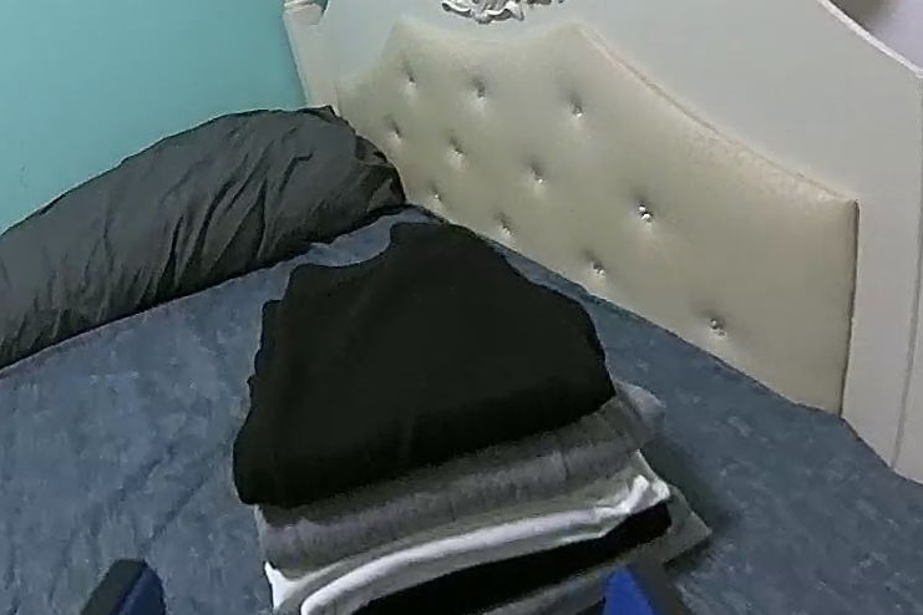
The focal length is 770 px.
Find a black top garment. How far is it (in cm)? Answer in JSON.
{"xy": [397, 361], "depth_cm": 47.1}
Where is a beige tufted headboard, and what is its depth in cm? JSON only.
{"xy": [605, 75], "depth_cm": 72.2}
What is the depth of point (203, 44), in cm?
142.7
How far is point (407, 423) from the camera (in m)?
0.441
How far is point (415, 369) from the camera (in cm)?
46.2
